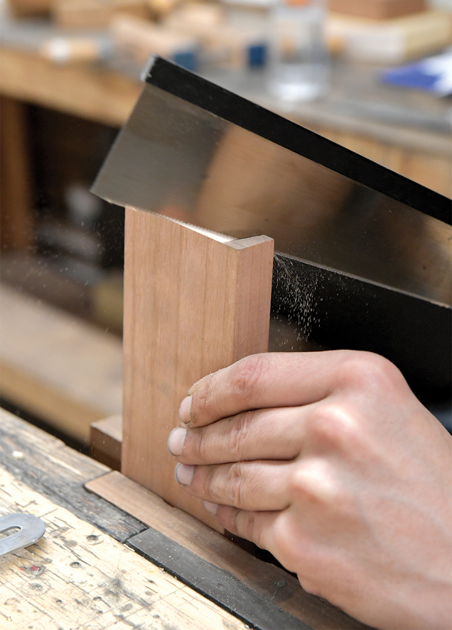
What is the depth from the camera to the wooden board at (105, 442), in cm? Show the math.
Edge pixels: (114, 415), (114, 469)
Real size across the view ~ 4.6 cm
Size in the image = 469 - 415 = 54 px
Focal length ~ 690 px
Depth = focal length * real size / size in the image = 690 * 4.6 / 54 = 58.8 cm
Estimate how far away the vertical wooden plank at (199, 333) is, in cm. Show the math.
Edge pixels: (199, 229), (183, 510)
Real size across the view ~ 18.8 cm
Size in the image = sqrt((199 - 183)**2 + (510 - 229)**2) = 281 px
Depth = focal length * real size / size in the image = 690 * 18.8 / 281 = 46.2 cm
